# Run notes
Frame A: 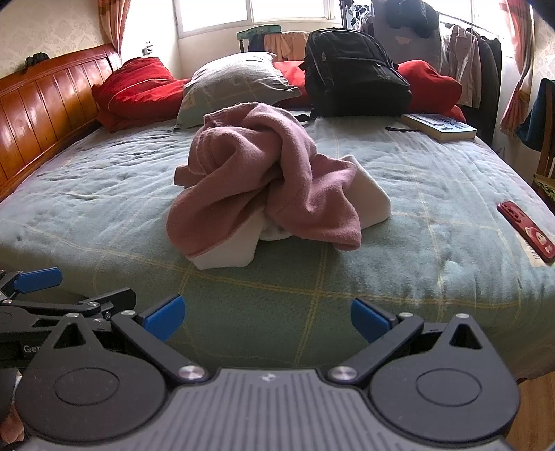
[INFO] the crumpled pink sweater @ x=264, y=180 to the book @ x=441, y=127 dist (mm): 737
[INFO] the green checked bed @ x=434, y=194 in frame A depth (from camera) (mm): 391
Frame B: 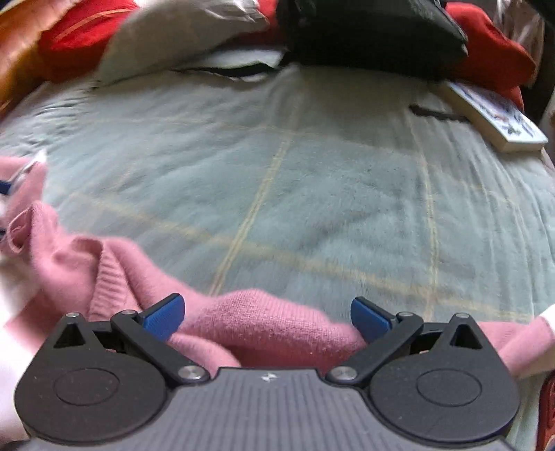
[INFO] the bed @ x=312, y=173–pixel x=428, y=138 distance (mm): 185
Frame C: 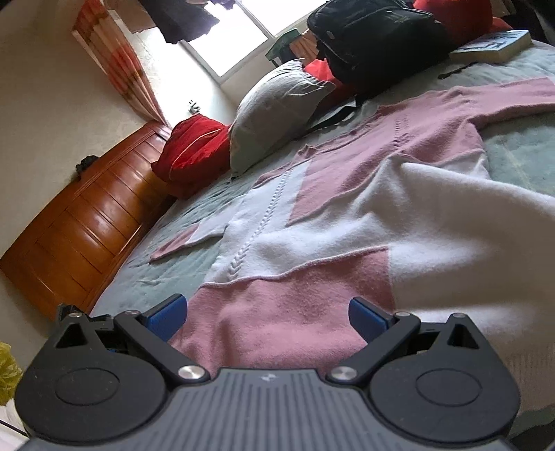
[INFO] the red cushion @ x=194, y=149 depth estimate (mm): 1218
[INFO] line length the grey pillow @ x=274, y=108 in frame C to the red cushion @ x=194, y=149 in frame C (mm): 618
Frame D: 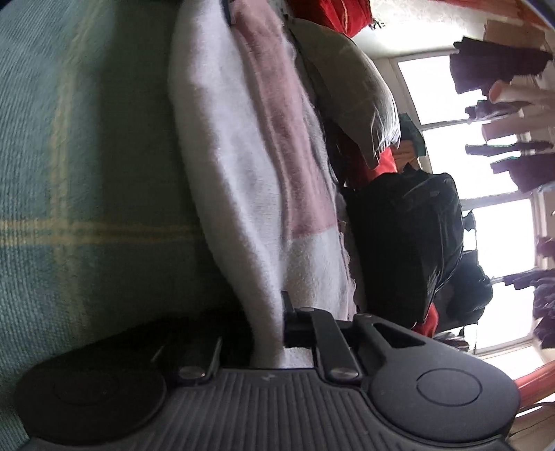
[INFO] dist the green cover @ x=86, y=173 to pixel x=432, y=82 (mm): 2945
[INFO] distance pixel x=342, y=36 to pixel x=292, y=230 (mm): 695
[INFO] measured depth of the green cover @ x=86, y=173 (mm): 69
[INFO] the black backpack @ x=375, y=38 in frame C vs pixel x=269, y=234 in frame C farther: black backpack @ x=375, y=38 in frame C
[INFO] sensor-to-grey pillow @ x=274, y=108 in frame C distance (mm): 741
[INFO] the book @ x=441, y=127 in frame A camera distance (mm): 645
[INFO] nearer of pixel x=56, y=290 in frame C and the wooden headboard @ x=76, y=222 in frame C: pixel x=56, y=290 in frame C
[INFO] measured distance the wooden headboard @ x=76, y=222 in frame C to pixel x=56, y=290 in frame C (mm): 391
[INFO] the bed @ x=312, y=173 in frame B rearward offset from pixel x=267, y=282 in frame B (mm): 55
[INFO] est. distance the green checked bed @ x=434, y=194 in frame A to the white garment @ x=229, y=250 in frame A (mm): 371
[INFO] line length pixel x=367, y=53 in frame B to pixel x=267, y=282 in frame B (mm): 411
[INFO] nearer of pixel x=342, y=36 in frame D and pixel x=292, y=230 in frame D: pixel x=292, y=230 in frame D
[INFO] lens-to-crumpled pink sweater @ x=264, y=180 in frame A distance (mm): 279
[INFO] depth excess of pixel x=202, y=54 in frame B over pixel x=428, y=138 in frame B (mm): 181
